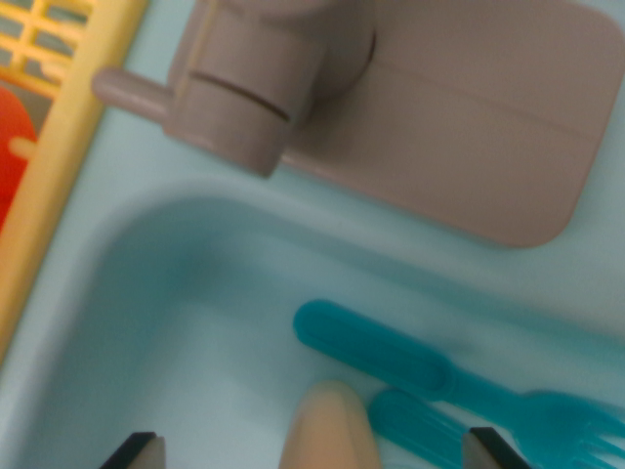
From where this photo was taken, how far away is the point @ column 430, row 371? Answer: 18.7 cm.
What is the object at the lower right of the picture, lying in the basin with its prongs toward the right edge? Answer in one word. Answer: Fork
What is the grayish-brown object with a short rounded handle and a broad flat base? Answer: It is a toy faucet.
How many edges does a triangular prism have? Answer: A triangular prism has nine edges.
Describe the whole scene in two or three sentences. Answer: A light blue toy sink is seen from above, with a grayish-brown faucet and base along its upper side. Teal plastic utensils and a rounded, pale orange object lie in the basin. Part of a yellow rack with something red in it shows at the left, and two dark gripper tips poke in at the bottom.
